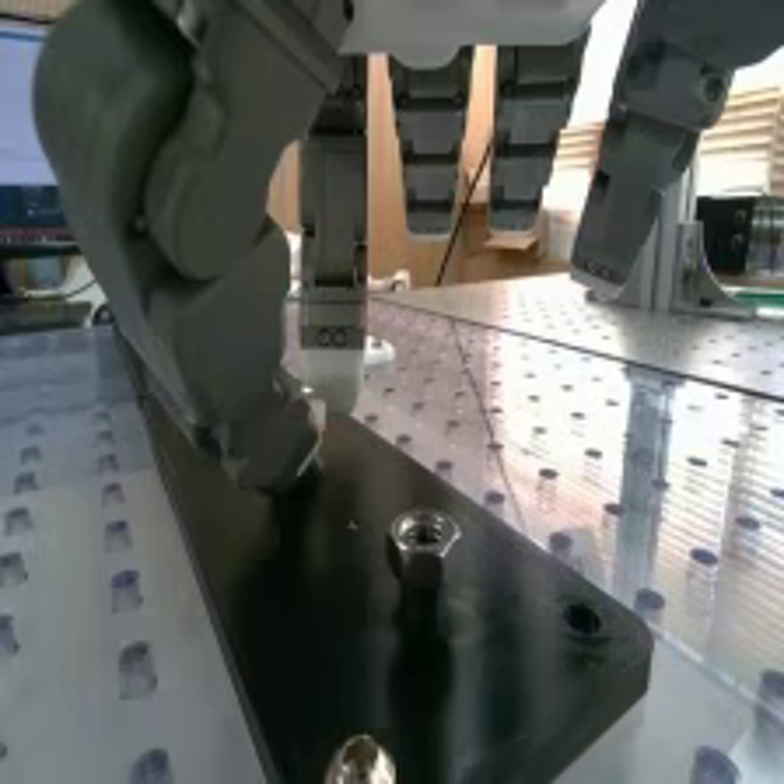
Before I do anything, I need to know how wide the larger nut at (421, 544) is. 1.1 centimeters
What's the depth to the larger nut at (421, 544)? 9.4 centimeters
